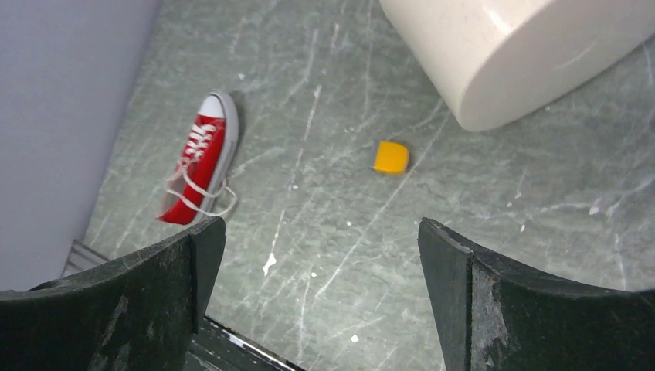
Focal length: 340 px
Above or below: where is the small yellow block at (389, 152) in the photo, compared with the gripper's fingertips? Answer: above
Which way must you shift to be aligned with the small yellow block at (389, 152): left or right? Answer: right
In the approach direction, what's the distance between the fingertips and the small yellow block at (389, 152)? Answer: 10.1 inches
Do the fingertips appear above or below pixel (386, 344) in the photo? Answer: above
